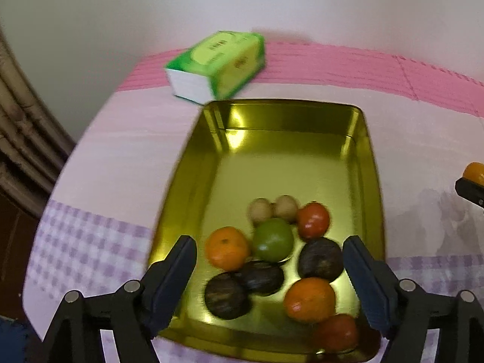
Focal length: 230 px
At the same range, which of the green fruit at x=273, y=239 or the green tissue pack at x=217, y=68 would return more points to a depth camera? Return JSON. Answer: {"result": "the green tissue pack"}
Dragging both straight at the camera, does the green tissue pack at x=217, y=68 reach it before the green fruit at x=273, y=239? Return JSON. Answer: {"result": "no"}
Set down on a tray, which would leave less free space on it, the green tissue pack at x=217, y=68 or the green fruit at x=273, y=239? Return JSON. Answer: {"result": "the green tissue pack"}
